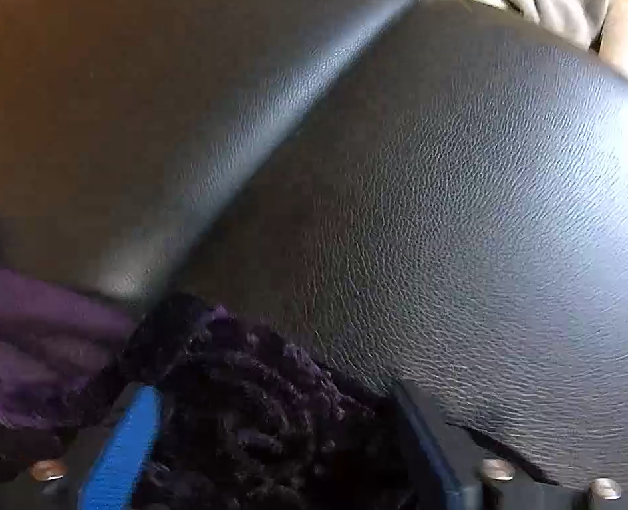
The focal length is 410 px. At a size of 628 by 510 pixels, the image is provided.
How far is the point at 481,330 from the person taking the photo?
14.0 cm

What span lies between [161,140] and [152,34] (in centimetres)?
12.0

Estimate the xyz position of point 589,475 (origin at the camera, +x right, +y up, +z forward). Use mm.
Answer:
(105, -78, 110)

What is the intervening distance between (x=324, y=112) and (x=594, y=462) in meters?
0.20

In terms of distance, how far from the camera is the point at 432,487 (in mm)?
70

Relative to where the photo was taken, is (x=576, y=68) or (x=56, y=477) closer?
(x=56, y=477)

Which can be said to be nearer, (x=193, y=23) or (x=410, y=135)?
(x=410, y=135)

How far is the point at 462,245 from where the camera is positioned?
156mm

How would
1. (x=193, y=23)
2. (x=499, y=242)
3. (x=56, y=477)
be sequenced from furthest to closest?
(x=193, y=23)
(x=499, y=242)
(x=56, y=477)

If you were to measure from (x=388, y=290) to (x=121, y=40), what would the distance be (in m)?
0.27

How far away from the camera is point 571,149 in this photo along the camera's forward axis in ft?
0.57

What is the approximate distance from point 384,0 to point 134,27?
0.19m

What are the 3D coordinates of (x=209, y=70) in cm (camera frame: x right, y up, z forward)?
(-6.1, 11.2, 22.5)

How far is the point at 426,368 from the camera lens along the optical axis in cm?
13.5

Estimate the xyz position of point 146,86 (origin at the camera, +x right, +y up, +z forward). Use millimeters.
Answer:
(-100, 106, 224)

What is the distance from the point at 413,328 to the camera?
14.3cm

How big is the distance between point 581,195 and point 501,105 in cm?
6.2

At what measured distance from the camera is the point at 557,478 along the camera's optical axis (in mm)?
112

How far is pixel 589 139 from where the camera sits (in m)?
0.17

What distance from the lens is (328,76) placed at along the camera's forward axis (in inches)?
8.36

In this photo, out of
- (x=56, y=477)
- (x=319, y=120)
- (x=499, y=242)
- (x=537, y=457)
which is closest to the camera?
(x=56, y=477)

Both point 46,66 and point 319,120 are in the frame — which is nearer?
point 319,120

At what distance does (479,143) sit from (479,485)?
15.7 centimetres
